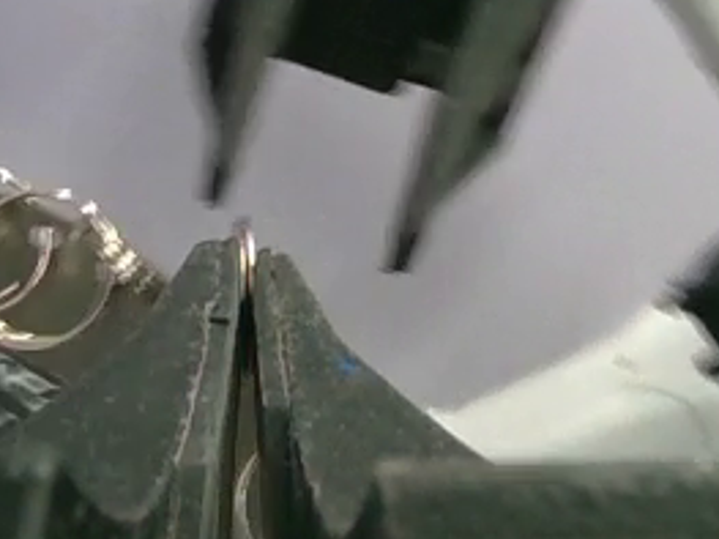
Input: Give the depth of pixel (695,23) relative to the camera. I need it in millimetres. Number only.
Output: 381
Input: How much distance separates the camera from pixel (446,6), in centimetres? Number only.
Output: 27.2
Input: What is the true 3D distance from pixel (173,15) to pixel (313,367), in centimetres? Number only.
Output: 63.8
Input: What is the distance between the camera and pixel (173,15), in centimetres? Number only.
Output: 70.1
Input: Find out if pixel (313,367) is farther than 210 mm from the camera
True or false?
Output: false
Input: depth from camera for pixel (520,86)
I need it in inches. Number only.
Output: 9.6
